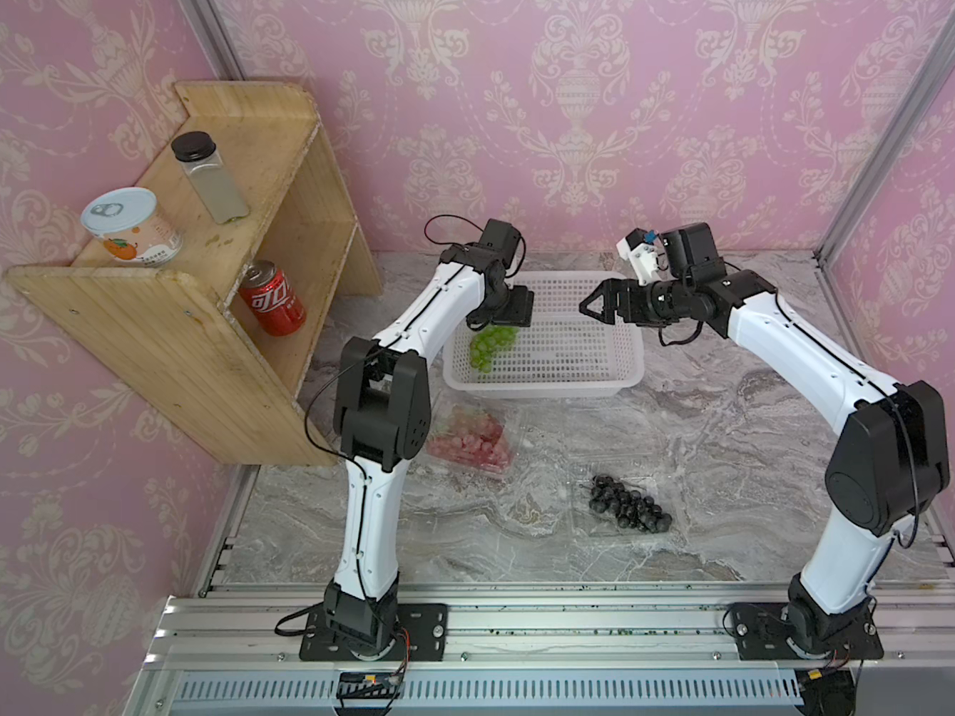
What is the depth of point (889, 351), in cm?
105.5
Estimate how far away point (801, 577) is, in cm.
66.2
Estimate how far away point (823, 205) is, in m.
1.165
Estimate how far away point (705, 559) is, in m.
0.818
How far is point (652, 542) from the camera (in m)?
0.833
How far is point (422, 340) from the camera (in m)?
0.594
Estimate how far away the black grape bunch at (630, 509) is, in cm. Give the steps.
Real size: about 12.7 cm
Edges: (592, 489), (668, 529)
Apparent size = sqrt((668 - 592)^2 + (529 - 489)^2) = 86 px
Focal length: about 530 px
Depth = focal length * real size / apparent size = 530 * 12.7 / 86 = 78.3 cm
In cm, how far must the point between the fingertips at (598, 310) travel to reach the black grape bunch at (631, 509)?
31.8
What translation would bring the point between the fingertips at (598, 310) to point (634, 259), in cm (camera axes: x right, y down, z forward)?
4.8, -7.7, -6.0
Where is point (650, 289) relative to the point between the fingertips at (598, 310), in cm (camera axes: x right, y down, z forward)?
6.6, -3.2, -9.7
